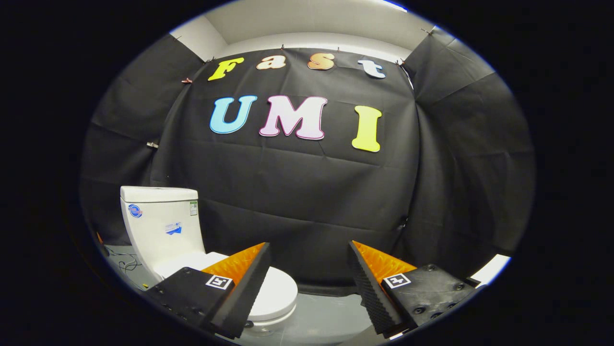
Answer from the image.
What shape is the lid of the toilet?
The lid is a smooth, rounded oval.

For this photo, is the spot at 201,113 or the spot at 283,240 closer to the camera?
the spot at 283,240

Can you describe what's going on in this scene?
A fisheye view shows a white toilet standing in front of black fabric hung around the space. Colourful letters on the fabric spell out "Fast UMI". Dark gripper jaws with orange parts reach in from the bottom of the view.

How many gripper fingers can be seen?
Two gripper fingers.

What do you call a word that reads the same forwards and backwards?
It is called a palindrome, and "level" is one example.

